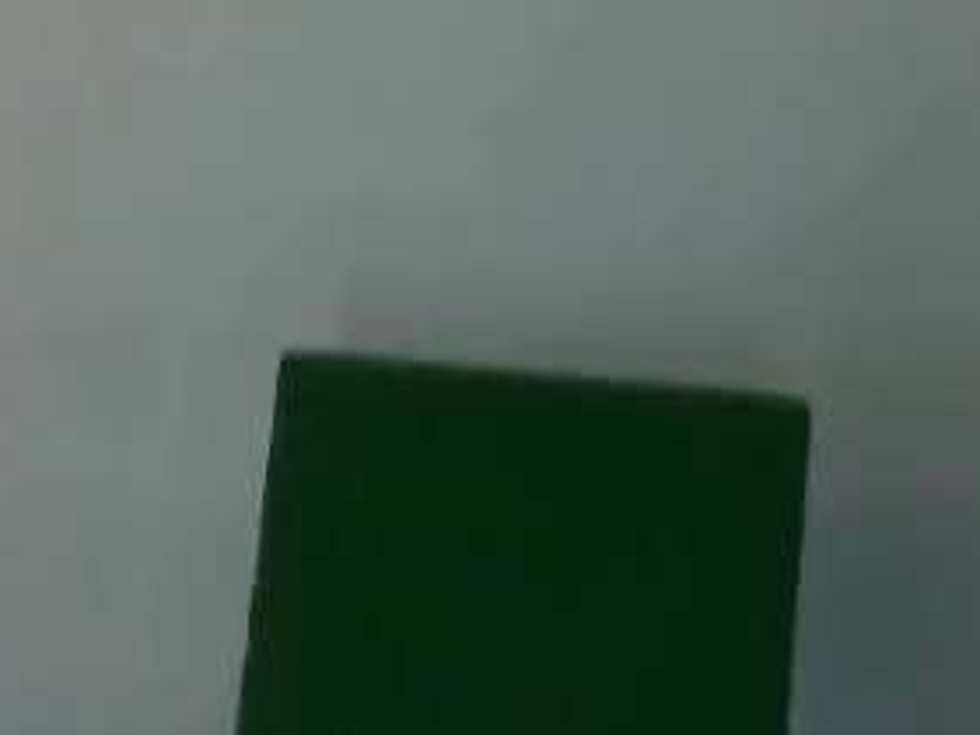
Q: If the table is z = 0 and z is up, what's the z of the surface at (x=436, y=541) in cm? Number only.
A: 5.2
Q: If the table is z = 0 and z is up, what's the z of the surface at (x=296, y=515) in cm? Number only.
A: 5.2
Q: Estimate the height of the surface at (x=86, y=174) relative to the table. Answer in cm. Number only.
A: 0.0
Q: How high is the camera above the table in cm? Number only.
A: 24.3
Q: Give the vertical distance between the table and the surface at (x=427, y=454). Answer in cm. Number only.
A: 5.2
